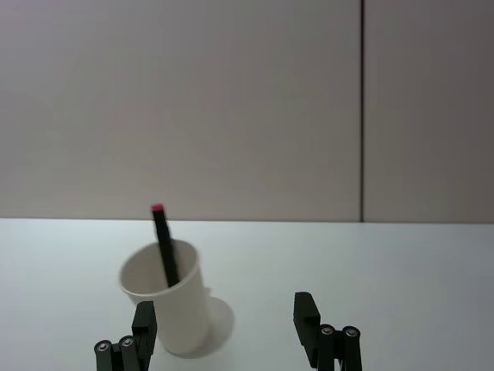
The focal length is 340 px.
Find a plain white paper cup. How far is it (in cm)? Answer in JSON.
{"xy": [180, 304], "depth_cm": 32.6}
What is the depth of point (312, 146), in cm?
48.0
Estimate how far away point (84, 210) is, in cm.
66.8
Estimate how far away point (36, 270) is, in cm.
55.1
